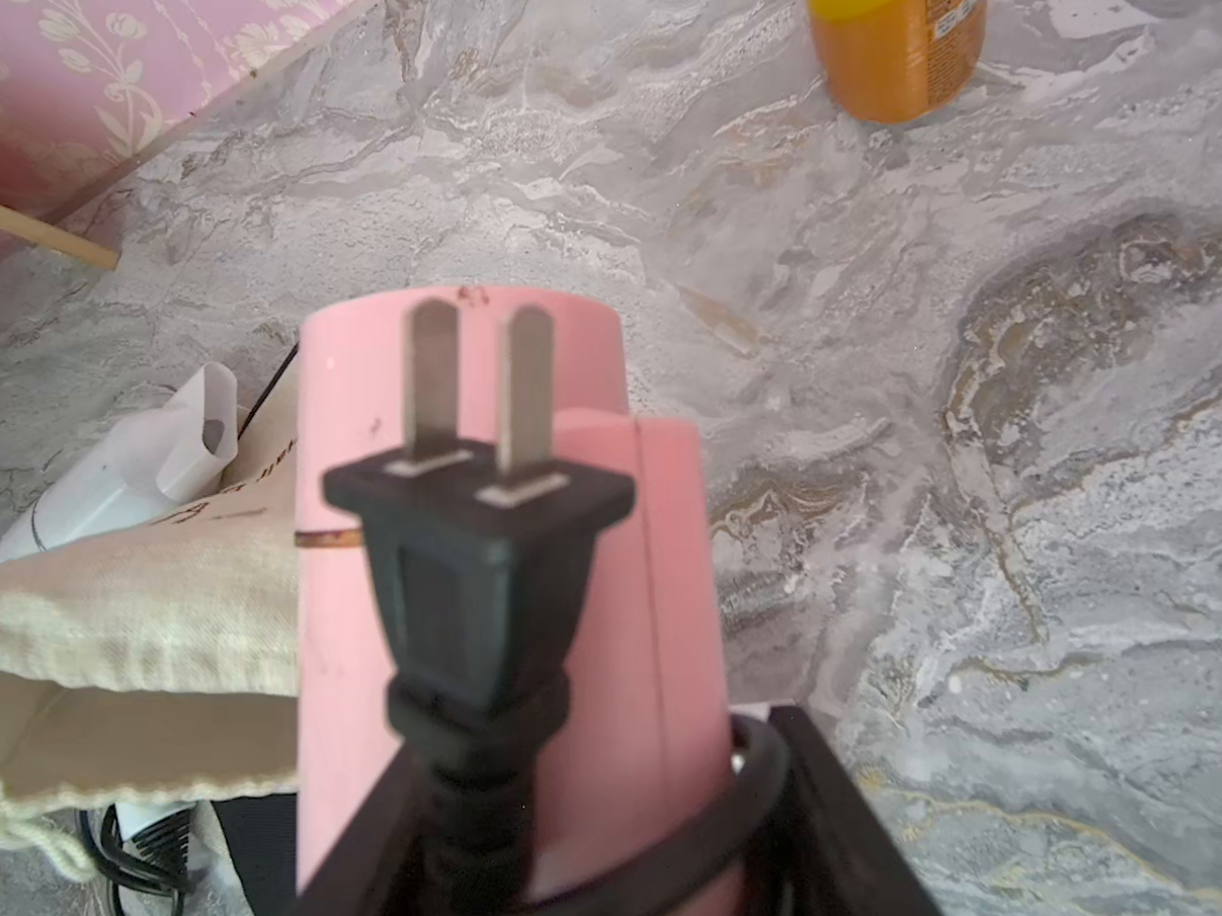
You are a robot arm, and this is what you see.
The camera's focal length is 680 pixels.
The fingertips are 195 millimetres off the table.
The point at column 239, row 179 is 0 millimetres above the table.
